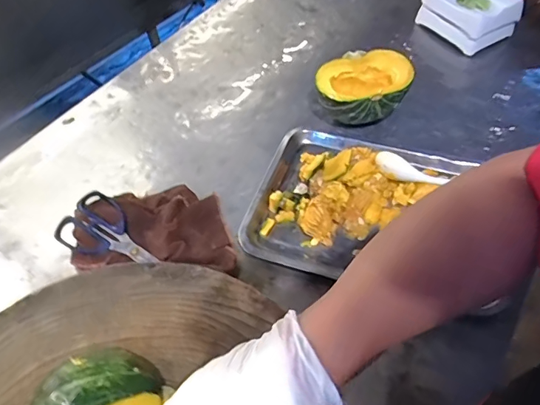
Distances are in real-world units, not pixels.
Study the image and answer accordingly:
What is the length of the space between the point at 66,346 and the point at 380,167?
44.3 centimetres

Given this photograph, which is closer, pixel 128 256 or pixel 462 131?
pixel 128 256

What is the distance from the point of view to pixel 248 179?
0.697 m

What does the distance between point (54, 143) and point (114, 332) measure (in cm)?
45.6

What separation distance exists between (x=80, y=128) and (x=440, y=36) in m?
0.672

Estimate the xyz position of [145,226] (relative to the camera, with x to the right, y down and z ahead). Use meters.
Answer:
(-0.169, 0.033, 0.620)

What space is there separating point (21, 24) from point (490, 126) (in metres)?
1.483

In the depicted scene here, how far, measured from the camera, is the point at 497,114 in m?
0.745

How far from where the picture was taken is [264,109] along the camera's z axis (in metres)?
0.768

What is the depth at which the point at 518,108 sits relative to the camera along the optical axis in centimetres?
73.7

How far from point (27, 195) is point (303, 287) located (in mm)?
463

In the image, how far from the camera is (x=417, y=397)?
1.608 ft

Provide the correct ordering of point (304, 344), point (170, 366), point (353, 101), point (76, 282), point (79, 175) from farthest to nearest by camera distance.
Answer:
point (79, 175) → point (353, 101) → point (76, 282) → point (170, 366) → point (304, 344)

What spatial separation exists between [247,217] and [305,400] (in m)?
0.399

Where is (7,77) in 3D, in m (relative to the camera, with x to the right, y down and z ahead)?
(-0.923, -0.439, 1.622)

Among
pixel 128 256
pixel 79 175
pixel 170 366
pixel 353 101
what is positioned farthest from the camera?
pixel 79 175

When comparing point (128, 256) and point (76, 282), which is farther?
point (128, 256)

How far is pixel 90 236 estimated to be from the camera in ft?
1.997

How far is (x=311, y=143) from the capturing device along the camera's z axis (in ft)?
2.345

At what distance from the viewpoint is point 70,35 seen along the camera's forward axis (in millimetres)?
1506

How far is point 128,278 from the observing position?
480mm

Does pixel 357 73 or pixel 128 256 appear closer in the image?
pixel 128 256

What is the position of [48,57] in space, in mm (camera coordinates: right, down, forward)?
(-762, -499, 1578)
